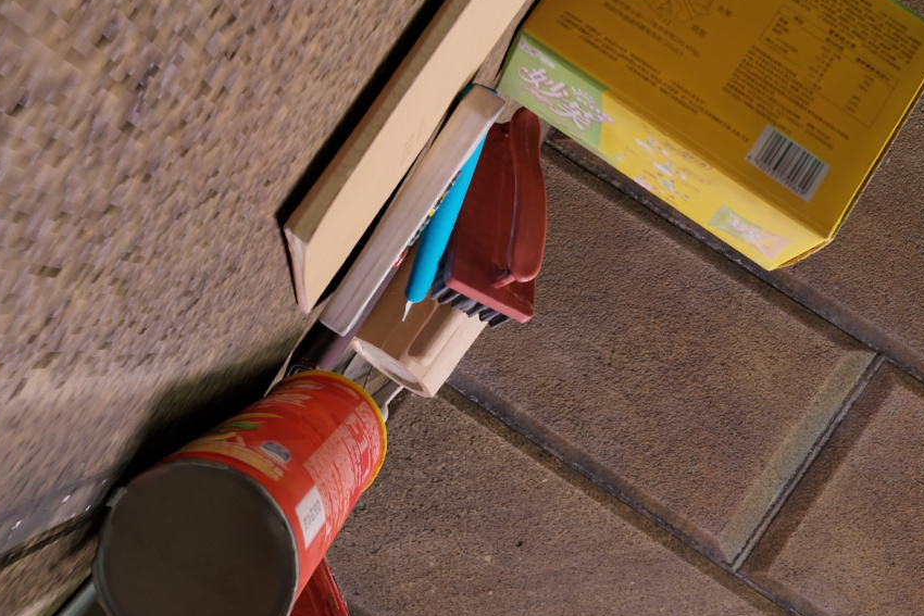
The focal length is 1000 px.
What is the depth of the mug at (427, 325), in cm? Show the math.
Opposite edges: (411, 251), (432, 396)
Physical size across the view ~ 10.6 cm
Size in pixels = sqrt((432 - 411)**2 + (396 - 251)**2) = 147 px
Depth = focal length * physical size / size in pixels = 1000 * 10.6 / 147 = 72.1 cm
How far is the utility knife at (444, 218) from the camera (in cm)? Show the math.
Opposite edges: (465, 161), (405, 320)
Physical size across the view ~ 9.6 cm
Size in pixels = sqrt((465 - 405)**2 + (320 - 161)**2) = 170 px
Depth = focal length * physical size / size in pixels = 1000 * 9.6 / 170 = 56.5 cm
